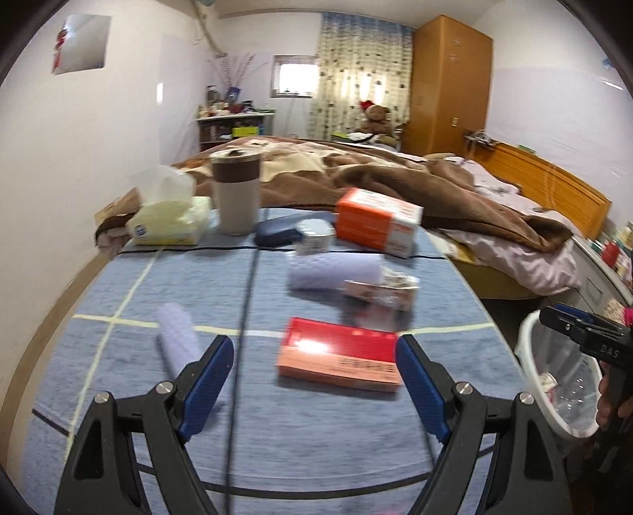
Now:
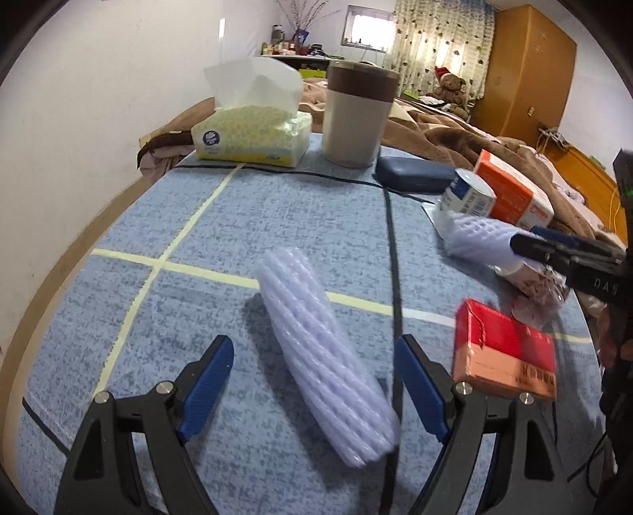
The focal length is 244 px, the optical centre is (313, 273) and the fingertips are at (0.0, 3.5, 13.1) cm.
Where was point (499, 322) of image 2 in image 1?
[320, 329]
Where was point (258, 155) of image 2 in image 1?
[171, 239]
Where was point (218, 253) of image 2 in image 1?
[145, 311]
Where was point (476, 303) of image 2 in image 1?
[298, 319]
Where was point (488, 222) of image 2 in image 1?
[322, 256]
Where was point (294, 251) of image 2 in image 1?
[173, 304]
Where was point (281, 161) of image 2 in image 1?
[186, 241]
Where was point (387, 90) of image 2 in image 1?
[249, 171]
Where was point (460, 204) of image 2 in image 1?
[302, 248]
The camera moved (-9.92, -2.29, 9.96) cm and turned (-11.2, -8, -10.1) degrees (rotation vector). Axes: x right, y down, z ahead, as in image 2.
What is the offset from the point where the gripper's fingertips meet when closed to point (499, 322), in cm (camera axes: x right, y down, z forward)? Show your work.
Match in image 1: (320, 329)
Lens distortion: too large to triangulate
Depth by eye ≈ 13.2 cm
Right of the camera ≈ 13.0 cm
Down from the camera ≈ 3.4 cm
From the fingertips = (right, down, depth) - fingertips = (13.0, 3.4, 13.2) - (0.0, 3.5, 13.1) = (13.0, -0.1, 0.1) cm
Between the fingers? no
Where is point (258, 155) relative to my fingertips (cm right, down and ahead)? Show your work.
Match in image 1: (171, 239)
Lens distortion: too large to triangulate
Depth by eye ≈ 24.9 cm
Right of the camera ≈ -6.3 cm
Down from the camera ≈ -13.4 cm
From the fingertips = (right, down, depth) - fingertips = (-6.3, -13.4, 24.9) - (0.0, 3.5, 13.1) = (-6.3, -16.9, 11.8) cm
Between the fingers? no
